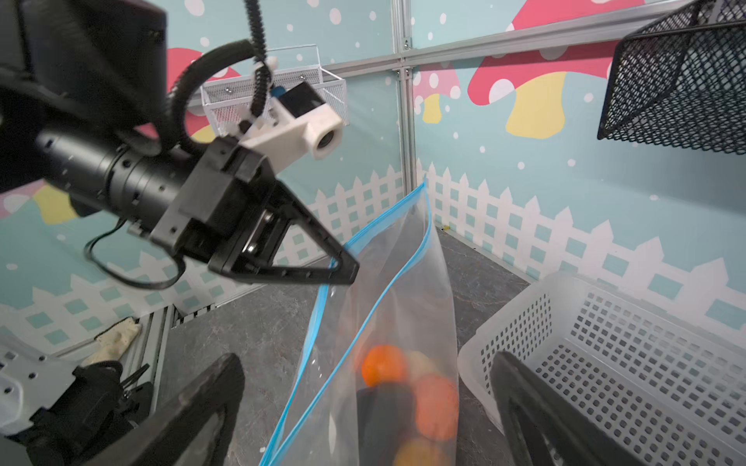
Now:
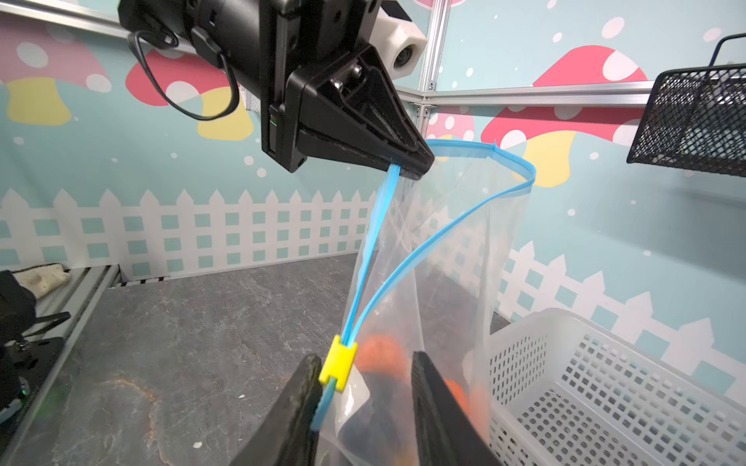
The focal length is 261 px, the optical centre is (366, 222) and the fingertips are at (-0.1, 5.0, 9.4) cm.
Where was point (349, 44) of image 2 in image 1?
[254, 198]
